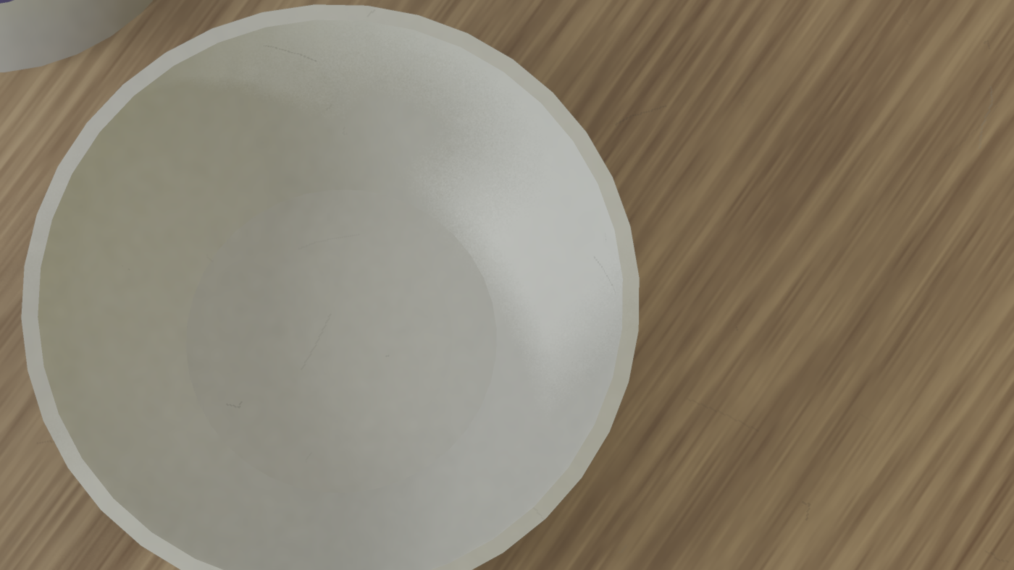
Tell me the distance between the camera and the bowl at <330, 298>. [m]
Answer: 0.574
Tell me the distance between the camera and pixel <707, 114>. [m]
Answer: 0.587
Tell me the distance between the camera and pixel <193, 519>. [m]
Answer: 0.548
